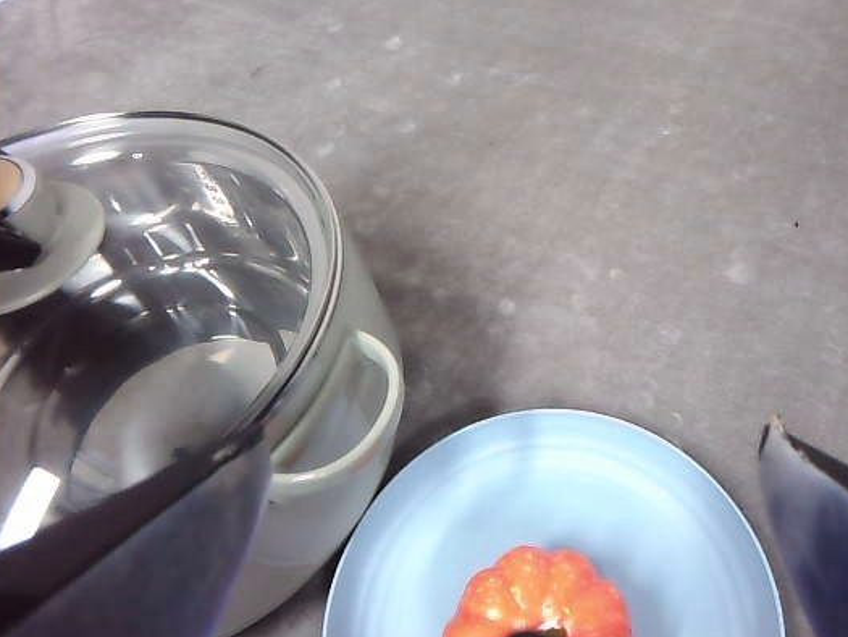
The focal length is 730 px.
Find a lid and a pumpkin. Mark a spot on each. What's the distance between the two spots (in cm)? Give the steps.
Lid: pixel (163, 274), depth ≈ 41.1 cm
Pumpkin: pixel (535, 605), depth ≈ 28.9 cm
Offset in the image plane ≈ 24.6 cm
Depth offset = 41.1 - 28.9 = 12.2 cm
Total distance = √(offset in the image plane² + depth offset²) = √(24.6² + 12.2²) = 27.5 cm
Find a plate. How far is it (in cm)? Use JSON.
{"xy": [680, 548], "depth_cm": 35.0}
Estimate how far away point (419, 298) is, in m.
0.459
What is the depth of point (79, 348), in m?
0.403
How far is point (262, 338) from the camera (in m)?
0.431
